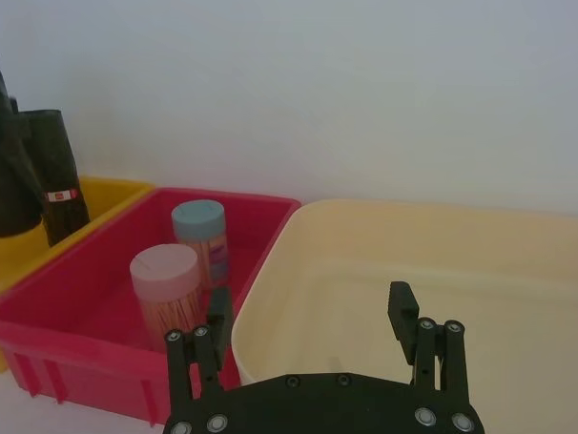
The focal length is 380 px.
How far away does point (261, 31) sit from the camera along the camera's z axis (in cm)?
34.9

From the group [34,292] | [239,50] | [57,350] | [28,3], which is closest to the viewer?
[57,350]

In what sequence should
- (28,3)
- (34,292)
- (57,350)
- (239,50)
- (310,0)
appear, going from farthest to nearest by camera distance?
(28,3), (239,50), (310,0), (34,292), (57,350)

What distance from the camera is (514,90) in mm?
305

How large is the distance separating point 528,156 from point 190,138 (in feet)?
1.116

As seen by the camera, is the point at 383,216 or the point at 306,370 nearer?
the point at 306,370

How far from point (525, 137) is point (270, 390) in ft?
1.048

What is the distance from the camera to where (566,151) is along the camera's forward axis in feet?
1.036

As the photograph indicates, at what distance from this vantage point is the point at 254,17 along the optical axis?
0.345 meters

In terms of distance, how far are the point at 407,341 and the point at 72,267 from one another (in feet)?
0.940

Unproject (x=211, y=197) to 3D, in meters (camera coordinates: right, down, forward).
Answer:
(-0.087, -0.022, 0.423)

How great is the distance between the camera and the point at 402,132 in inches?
13.76

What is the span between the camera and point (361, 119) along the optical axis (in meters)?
0.357

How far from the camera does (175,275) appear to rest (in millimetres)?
267

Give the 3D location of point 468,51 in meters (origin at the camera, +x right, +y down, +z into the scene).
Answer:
(0.149, -0.137, 0.304)

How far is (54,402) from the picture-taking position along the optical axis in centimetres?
26.8

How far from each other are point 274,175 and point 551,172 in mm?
265

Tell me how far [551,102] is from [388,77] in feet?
0.440

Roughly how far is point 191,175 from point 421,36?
0.927 ft

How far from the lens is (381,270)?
1.290ft

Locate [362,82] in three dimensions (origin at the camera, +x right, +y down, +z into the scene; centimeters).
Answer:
(6.8, -12.4, 34.2)

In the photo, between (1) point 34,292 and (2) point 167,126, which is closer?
(1) point 34,292

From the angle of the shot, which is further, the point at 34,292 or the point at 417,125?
the point at 417,125
